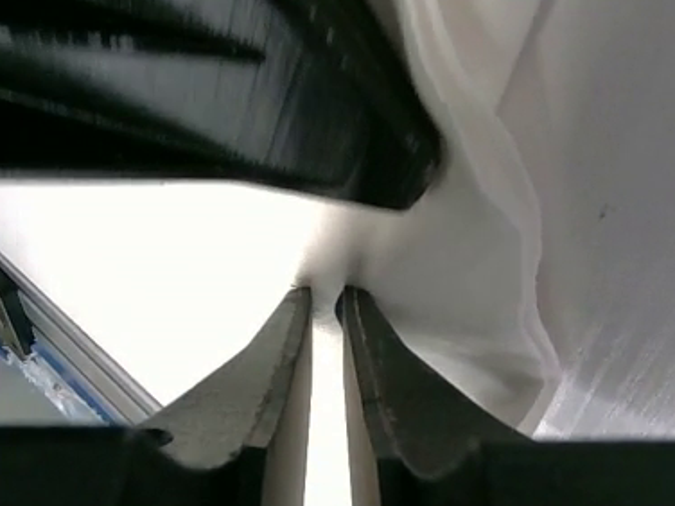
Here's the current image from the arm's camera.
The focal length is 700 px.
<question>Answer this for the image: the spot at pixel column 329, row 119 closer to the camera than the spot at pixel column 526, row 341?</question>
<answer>Yes.</answer>
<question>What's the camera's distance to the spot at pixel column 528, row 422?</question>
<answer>I'd estimate 14.4 centimetres.</answer>
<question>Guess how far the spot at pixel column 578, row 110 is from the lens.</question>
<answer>Depth: 10.1 centimetres.</answer>
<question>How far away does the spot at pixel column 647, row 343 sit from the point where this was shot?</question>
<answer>Depth: 11.6 centimetres.</answer>
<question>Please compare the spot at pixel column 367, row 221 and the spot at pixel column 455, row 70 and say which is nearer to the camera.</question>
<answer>The spot at pixel column 455, row 70, by the look of it.</answer>
